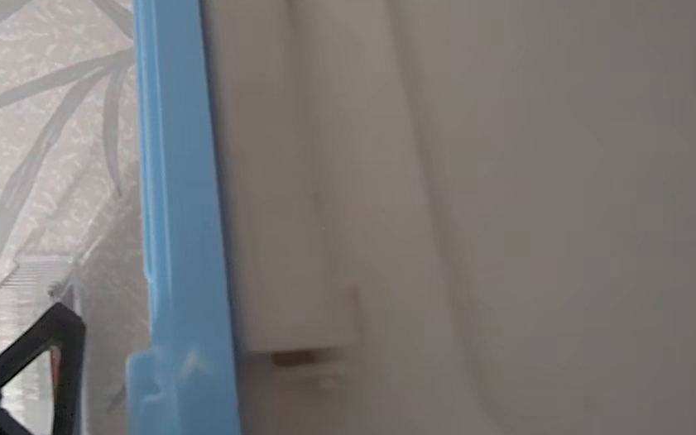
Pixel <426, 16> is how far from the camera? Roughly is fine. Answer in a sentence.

Pixel <426, 16> is at a depth of 14 cm.

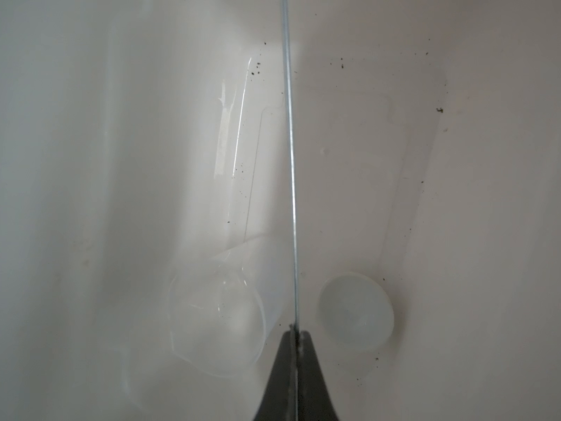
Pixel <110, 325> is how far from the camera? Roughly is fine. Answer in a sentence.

Pixel <110, 325> is at a depth of 17 cm.

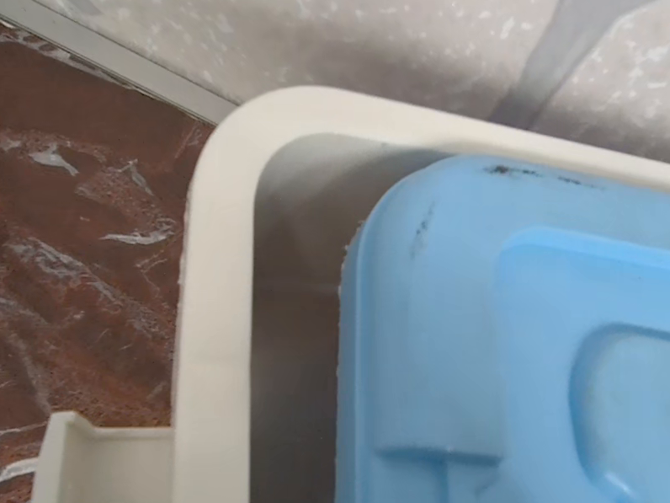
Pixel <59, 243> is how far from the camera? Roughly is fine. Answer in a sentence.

Pixel <59, 243> is at a depth of 28 cm.

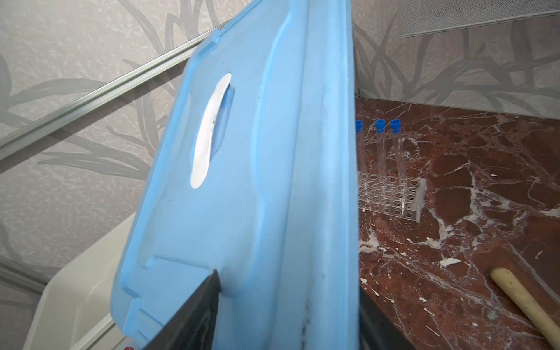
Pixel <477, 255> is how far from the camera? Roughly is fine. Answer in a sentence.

Pixel <477, 255> is at a depth of 30 cm.

